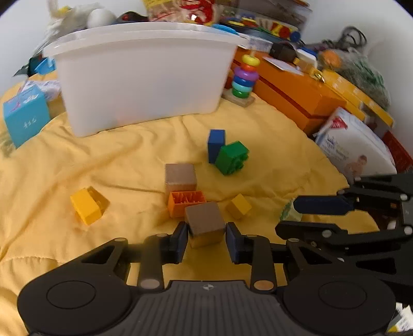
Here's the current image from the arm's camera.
Q1. I'm about to grab the small yellow brick located at (239,206). How wide is it in metres?
A1. approximately 0.021 m

Q2. Now determine: the orange brick located at (186,203) or the white bin located at (145,80), which is farther from the camera?
A2. the white bin

Q3. Looking at this photo, is the larger yellow brick located at (89,205) or the blue block located at (216,149) farther from where the picture was taken?
A3. the blue block

Q4. What distance separates the yellow cloth located at (77,165) from the camera in metres?
A4. approximately 0.182 m

